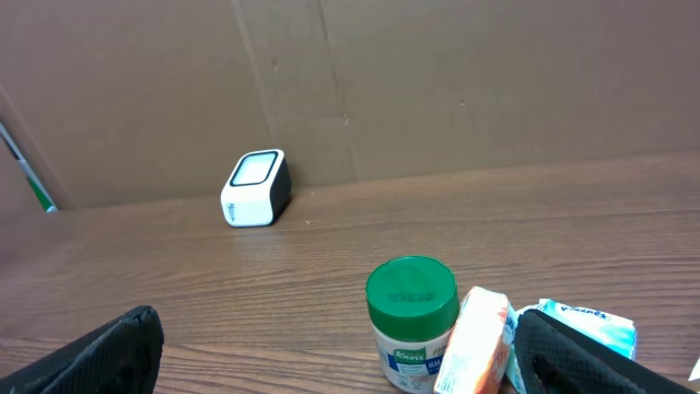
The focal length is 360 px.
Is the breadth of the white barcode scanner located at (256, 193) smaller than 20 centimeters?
yes

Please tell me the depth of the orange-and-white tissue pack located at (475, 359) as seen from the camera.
22.1 centimeters

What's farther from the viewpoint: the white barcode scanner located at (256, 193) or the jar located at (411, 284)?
the white barcode scanner

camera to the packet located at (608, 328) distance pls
21.8 centimeters

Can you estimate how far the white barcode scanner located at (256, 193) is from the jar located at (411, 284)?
36.0 centimeters

